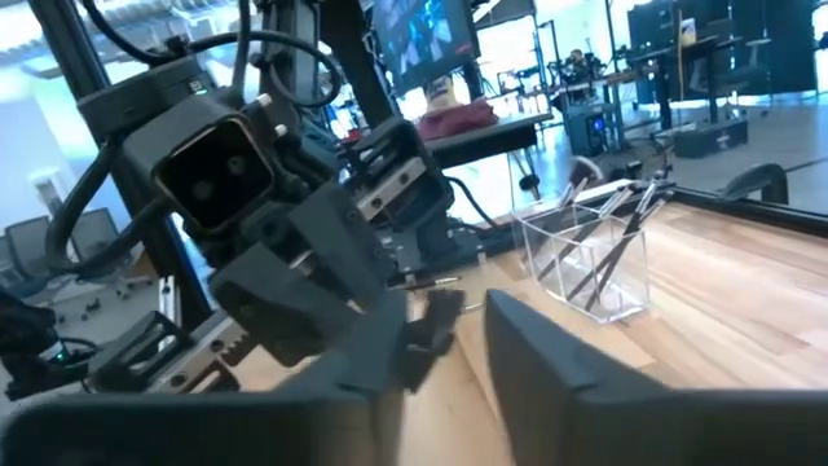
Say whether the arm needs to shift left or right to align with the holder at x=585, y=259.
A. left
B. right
B
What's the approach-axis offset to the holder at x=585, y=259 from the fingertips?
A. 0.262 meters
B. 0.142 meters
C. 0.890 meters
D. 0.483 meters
A
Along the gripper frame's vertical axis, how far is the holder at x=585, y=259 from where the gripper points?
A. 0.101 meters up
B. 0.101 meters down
B
